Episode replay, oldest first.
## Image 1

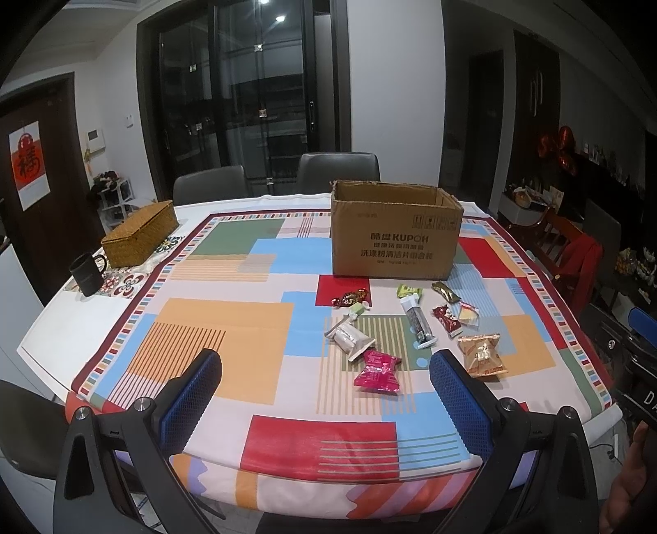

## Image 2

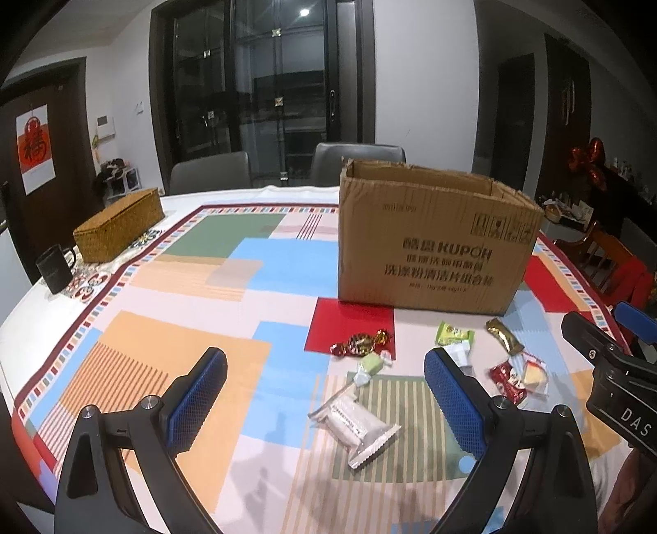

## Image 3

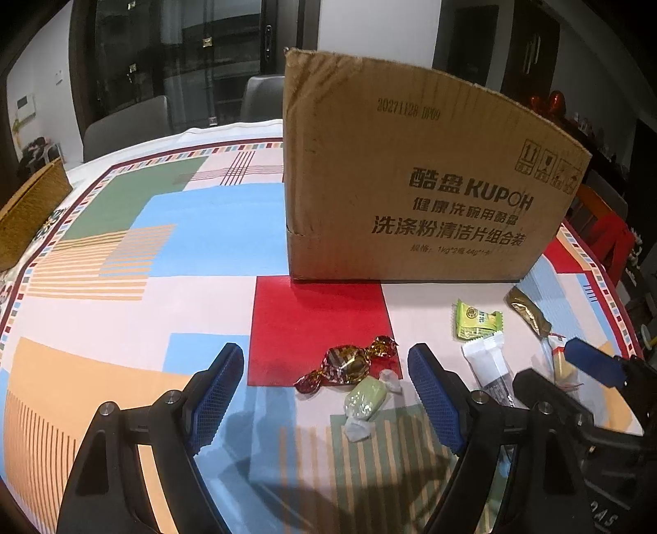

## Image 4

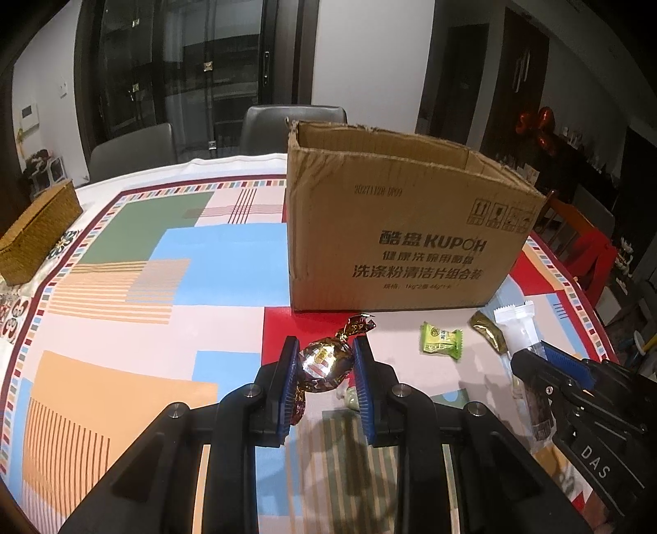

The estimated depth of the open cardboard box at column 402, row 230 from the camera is 0.180 m.
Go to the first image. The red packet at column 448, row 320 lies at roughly 0.364 m from the camera.
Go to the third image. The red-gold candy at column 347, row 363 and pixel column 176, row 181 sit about 0.341 m from each other.
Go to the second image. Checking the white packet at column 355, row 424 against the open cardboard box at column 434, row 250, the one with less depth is the white packet.
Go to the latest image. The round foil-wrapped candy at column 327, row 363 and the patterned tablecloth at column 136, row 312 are 0.239 m apart.
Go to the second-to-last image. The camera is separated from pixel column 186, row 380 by 0.134 m.
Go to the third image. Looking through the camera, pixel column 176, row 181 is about 0.301 m away.
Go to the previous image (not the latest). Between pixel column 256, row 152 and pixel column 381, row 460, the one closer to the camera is pixel column 381, row 460.
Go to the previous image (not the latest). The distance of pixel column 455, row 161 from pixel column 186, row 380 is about 0.206 m.
